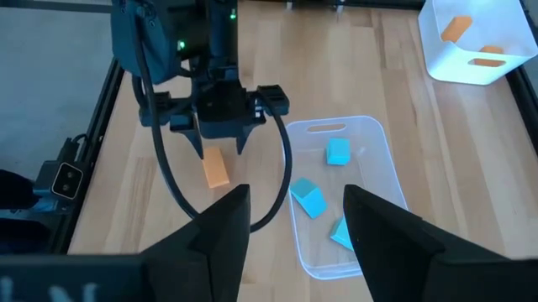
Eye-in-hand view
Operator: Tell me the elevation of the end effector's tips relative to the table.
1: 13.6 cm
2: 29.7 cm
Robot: 2: 29.7 cm
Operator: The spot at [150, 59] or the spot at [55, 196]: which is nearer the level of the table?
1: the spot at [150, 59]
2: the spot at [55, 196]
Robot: 2: the spot at [55, 196]
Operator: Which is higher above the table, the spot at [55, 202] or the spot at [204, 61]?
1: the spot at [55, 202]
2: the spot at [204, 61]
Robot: 2: the spot at [204, 61]
